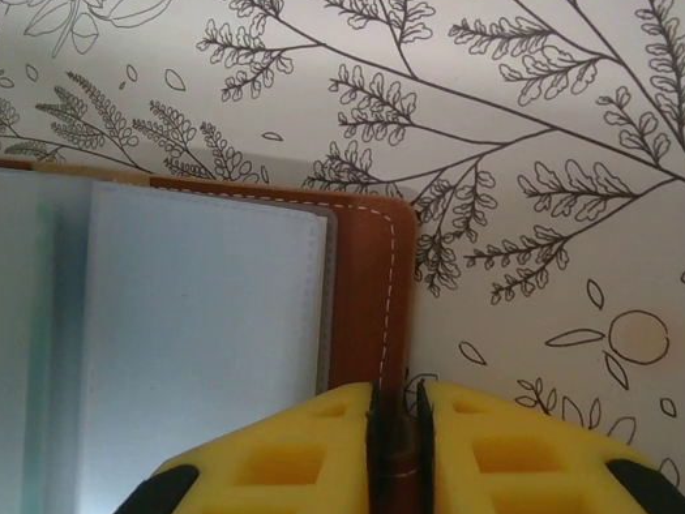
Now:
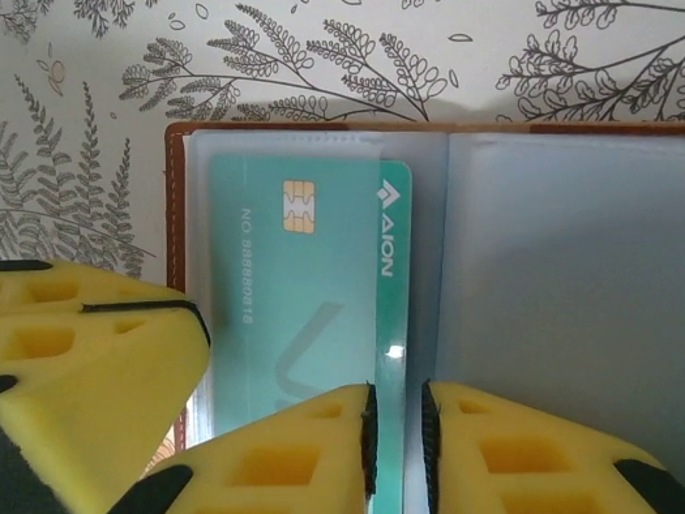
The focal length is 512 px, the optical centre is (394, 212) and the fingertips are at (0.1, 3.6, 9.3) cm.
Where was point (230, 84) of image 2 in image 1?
[56, 151]
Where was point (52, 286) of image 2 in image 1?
out of view
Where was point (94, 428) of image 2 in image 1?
out of view
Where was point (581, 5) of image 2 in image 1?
[376, 121]
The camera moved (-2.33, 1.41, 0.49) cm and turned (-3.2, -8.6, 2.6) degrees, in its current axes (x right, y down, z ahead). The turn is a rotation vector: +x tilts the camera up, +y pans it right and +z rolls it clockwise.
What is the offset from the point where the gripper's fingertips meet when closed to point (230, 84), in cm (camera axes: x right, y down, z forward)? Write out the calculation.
In image 1: (56, 151)
Lens distortion: small
With the camera's turn undone = (56, 151) rotated by (3.2, 8.6, -2.6) degrees = (152, 141)
Disparity in x = 152 - 230 = -78 px
Pixels from centre = 152 - 394 = -242 px
Depth = (focal length * move right - pixels from centre * move ahead) / disparity = (512 * (-2.33) - (-242) * 0.49) / (-78) = (-1192.96 - (-118.58)) / (-78) = -1074.38 / (-78) = 13.8 cm
Right of the camera = (x - centre x) * depth / focal length = (230 - 394) * 13.8 / 512 = -4.4 cm
Down from the camera = (y - centre y) * depth / focal length = (84 - 212) * 13.8 / 512 = -3.5 cm
Offset = (right, down, depth) - fingertips = (-4.4, -3.5, 13.8) - (0.1, 3.6, 9.3) = (-4.5, -7.1, 4.5) cm
Would the fingertips close on that exact spot? no
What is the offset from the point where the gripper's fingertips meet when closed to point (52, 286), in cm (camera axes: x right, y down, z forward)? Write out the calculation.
In image 1: out of view, so can't triangulate
Depth by eye ~ 11.2 cm
Right of the camera = (x - centre x) * depth / focal length = (52 - 394) * 11.2 / 512 = -7.5 cm
Down from the camera = (y - centre y) * depth / focal length = (286 - 212) * 11.2 / 512 = 1.6 cm
Offset = (right, down, depth) - fingertips = (-7.5, 1.6, 11.2) - (0.1, 3.6, 9.3) = (-7.6, -2.0, 1.9) cm
Would the fingertips close on that exact spot? no
